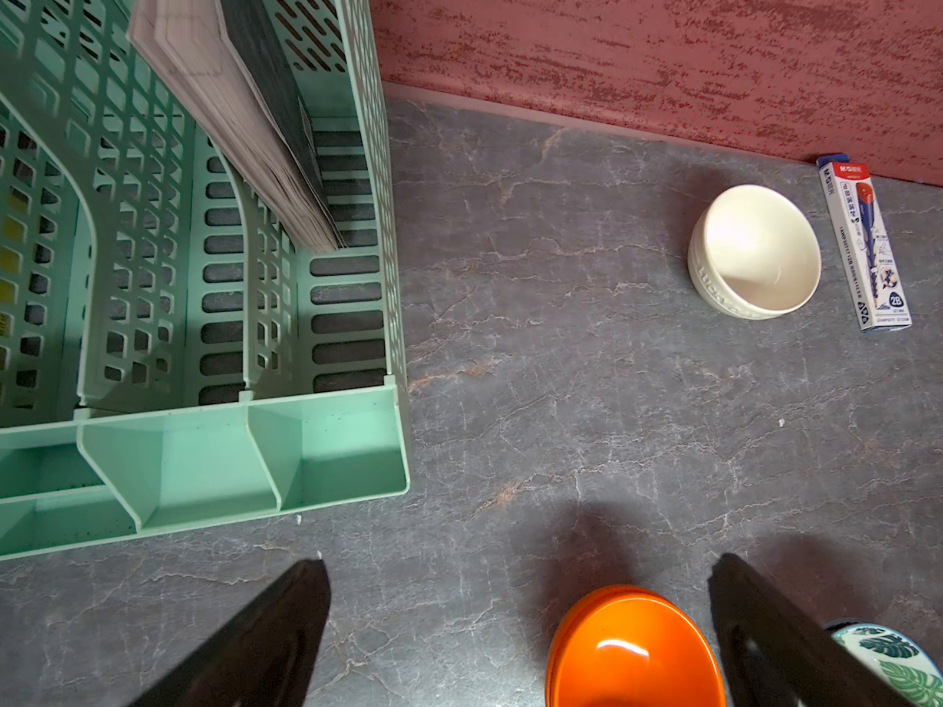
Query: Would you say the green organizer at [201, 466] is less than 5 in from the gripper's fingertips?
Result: nope
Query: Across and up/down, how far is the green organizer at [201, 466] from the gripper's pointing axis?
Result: left 8.4 in / down 3.9 in
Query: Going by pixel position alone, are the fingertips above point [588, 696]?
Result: yep
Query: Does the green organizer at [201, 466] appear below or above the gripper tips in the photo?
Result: above
